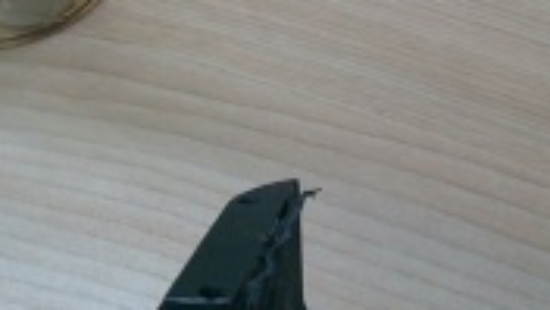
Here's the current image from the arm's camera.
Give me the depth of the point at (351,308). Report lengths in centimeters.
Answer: 15.7 centimetres
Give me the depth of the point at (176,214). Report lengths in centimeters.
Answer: 18.0 centimetres
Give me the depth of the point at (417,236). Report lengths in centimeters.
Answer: 16.6 centimetres
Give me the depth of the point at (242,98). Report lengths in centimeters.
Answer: 20.1 centimetres
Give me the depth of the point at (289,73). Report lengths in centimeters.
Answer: 20.5 centimetres
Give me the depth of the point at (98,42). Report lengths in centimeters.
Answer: 22.2 centimetres
